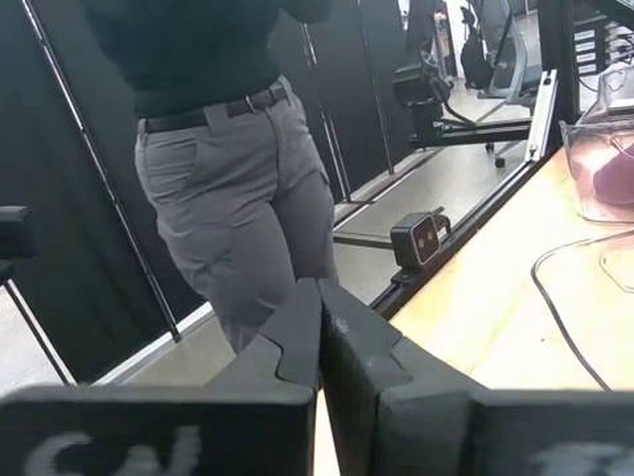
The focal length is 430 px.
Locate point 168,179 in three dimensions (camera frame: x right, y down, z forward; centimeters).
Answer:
(-23.0, -9.1, 64.6)

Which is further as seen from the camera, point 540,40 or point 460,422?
point 540,40

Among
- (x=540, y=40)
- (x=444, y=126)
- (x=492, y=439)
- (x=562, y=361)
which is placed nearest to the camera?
(x=492, y=439)

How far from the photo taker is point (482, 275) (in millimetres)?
452

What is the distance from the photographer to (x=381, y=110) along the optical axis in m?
3.592

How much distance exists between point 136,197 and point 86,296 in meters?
0.561

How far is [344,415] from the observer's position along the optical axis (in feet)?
0.264

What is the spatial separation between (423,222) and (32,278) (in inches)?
76.58

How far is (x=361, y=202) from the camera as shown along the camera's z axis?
351.4 centimetres

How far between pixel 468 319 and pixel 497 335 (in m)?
0.034

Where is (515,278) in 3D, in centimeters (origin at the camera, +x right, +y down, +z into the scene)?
(19.0, 3.9, 43.1)

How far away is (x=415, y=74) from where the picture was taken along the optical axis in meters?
0.908

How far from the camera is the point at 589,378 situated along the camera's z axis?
0.301 meters

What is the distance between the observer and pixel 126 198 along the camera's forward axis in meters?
2.132

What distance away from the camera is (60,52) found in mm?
1841

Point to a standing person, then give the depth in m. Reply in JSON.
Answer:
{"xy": [230, 172], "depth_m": 0.666}

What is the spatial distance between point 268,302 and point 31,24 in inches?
72.54

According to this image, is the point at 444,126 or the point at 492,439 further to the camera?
the point at 444,126
